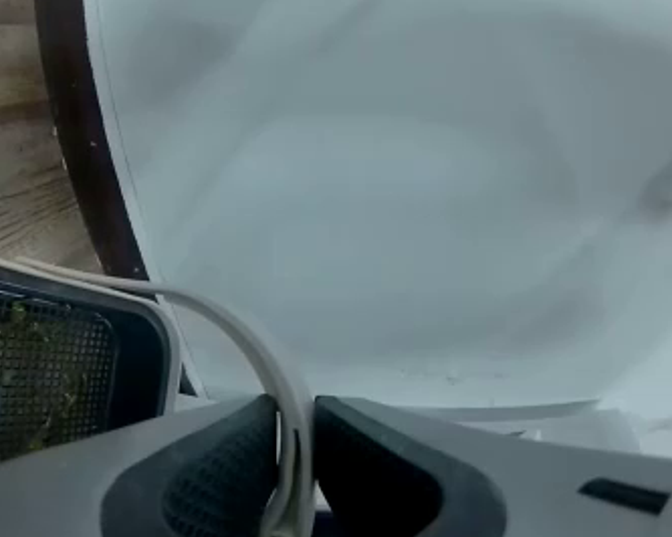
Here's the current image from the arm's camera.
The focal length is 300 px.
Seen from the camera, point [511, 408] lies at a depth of 455 mm.
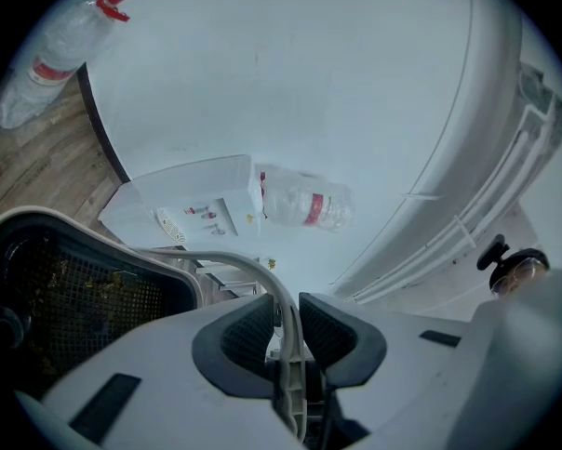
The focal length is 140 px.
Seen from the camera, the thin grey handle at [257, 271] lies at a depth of 123 mm.
